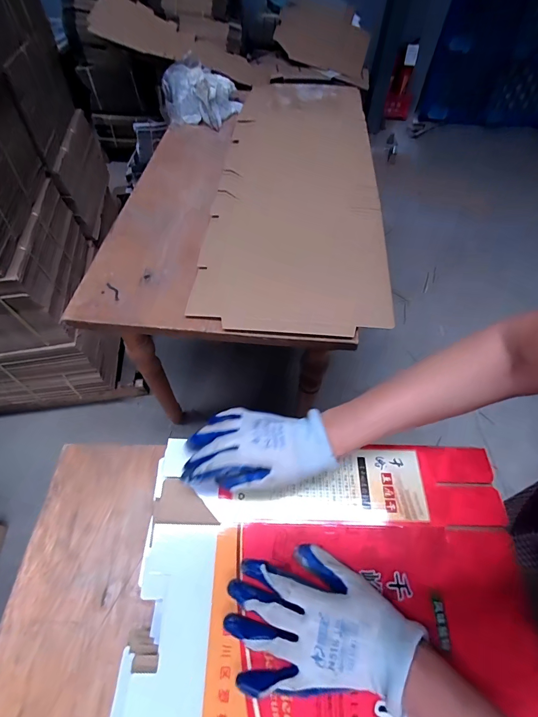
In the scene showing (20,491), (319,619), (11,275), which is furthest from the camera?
(20,491)

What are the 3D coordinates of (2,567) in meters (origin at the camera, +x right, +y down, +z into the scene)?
(-0.862, 0.674, 1.090)

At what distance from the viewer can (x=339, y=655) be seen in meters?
0.306

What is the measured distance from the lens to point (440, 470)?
0.432 metres

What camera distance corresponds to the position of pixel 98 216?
1.390m

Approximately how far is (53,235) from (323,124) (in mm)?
907

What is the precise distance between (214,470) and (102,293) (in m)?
0.521

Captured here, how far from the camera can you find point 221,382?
1392 millimetres

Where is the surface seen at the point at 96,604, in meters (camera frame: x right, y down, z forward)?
(-0.217, 0.309, 0.423)

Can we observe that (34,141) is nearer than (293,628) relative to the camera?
No

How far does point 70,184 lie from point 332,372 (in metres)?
1.223

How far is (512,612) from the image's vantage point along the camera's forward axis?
357mm

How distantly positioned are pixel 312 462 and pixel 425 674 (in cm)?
19.1

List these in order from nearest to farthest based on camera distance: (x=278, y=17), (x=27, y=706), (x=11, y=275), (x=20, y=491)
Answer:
1. (x=27, y=706)
2. (x=11, y=275)
3. (x=20, y=491)
4. (x=278, y=17)

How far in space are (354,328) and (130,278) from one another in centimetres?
48.5

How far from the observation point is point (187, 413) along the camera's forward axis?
4.515ft

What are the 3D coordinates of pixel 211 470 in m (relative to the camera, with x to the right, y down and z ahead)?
(-0.061, 0.118, 0.355)

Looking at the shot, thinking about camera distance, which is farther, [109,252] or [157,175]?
[157,175]

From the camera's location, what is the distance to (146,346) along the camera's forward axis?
905 mm

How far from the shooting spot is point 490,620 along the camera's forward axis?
1.163 feet

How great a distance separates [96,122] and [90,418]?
182.4 cm

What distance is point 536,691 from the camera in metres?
0.325

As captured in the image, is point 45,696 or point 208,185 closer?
point 45,696
